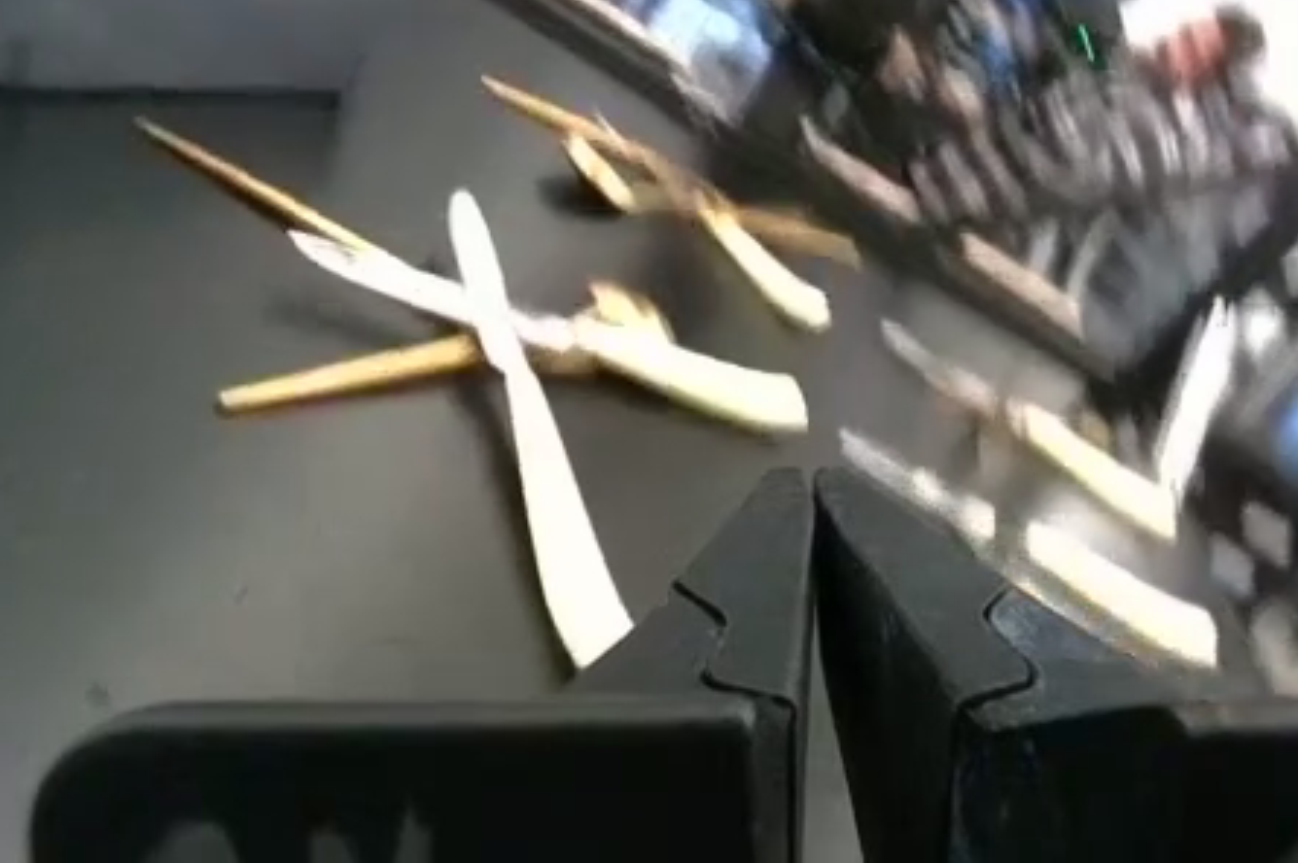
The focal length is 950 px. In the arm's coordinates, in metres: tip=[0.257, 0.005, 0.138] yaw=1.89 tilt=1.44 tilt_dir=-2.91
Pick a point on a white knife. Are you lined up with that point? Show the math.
White knife: at (587, 613)
Where the gripper would land if lowered straight down: below the image
Gap right in the image ≈ 0.027 m
Gap up in the image ≈ 0.114 m
Image right, in the arm's axes = (cos(yaw), sin(yaw)) = (cos(1.89), sin(1.89)) = (-0.314, 0.949)
Image up, in the arm's axes = (-sin(yaw), cos(yaw)) = (-0.949, -0.314)
Move = gap right × image right + gap up × image up = 0.027 × (-0.314, 0.949) + 0.114 × (-0.949, -0.314) = (-0.117, -0.010) m
Goal = tip + move = (0.257, 0.005) + (-0.117, -0.010) = (0.140, -0.005) m
Length of the move = √((-0.117)² + (-0.010)²) = 0.117 m
Lined up (within 0.02 m)? 0.117 ≥ 0.02, so no
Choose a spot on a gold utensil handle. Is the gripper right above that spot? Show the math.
Gold utensil handle: at (756, 397)
Where the gripper would land if lowered straight down: below the image
Gap right in the image ≈ 0.081 m
Gap up in the image ≈ 0.257 m
Image right, in the arm's axes = (cos(yaw), sin(yaw)) = (cos(1.89), sin(1.89)) = (-0.314, 0.949)
Image up, in the arm's axes = (-sin(yaw), cos(yaw)) = (-0.949, -0.314)
Move = gap right × image right + gap up × image up = 0.081 × (-0.314, 0.949) + 0.257 × (-0.949, -0.314) = (-0.269, -0.004) m
Goal = tip + move = (0.257, 0.005) + (-0.269, -0.004) = (-0.012, 0.001) m
Length of the move = √((-0.269)² + (-0.004)²) = 0.269 m
Lined up (within 0.02 m)? 0.269 ≥ 0.02, so no
